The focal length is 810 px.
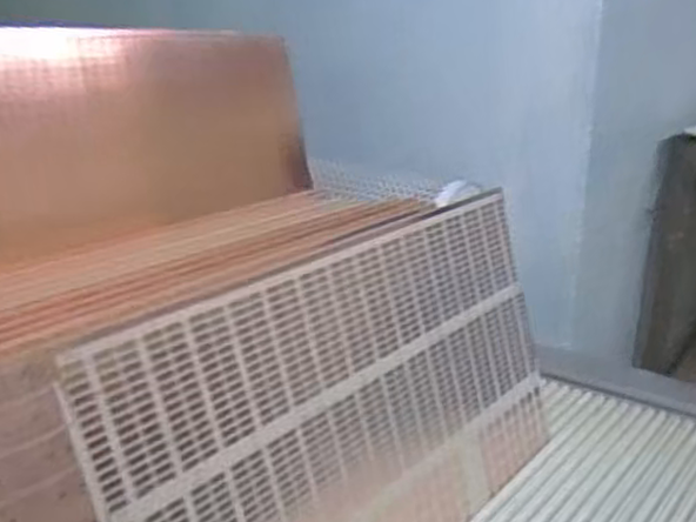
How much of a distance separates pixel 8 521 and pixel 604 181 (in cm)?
92.6

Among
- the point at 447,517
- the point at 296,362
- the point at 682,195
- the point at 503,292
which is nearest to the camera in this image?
the point at 296,362

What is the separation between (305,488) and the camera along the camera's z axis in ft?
1.95

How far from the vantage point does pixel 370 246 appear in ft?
2.23

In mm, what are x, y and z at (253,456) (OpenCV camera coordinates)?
(-62, 133, 560)

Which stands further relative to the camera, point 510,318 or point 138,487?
point 510,318

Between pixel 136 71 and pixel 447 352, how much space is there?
1.293ft

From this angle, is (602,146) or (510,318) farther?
(602,146)

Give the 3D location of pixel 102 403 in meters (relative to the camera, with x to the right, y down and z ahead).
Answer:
(-0.134, 0.081, 0.480)

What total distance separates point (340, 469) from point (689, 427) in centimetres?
48.2

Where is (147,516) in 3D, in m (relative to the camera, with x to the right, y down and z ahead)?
(-0.115, 0.150, 0.493)

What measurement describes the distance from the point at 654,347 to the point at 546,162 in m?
0.62

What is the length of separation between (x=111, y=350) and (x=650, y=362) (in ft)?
4.46

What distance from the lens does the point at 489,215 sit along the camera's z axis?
822 millimetres

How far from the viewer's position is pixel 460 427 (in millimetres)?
751

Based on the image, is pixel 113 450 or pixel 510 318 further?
pixel 510 318

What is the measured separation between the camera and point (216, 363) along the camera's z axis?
0.54 meters

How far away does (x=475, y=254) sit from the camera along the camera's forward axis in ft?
2.63

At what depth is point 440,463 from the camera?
720 mm

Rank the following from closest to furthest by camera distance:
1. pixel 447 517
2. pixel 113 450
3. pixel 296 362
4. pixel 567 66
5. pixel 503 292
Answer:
pixel 113 450, pixel 296 362, pixel 447 517, pixel 503 292, pixel 567 66

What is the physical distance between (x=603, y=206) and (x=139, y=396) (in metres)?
0.92

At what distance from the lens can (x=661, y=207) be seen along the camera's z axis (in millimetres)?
1483

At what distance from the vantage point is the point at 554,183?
1.20 meters
